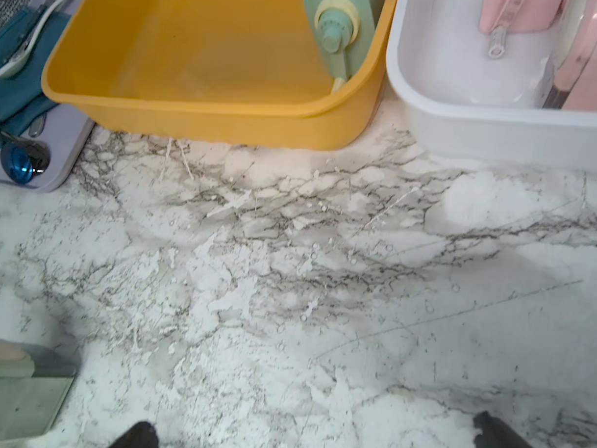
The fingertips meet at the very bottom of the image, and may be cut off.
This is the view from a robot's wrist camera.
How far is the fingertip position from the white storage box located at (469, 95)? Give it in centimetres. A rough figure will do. 29 cm
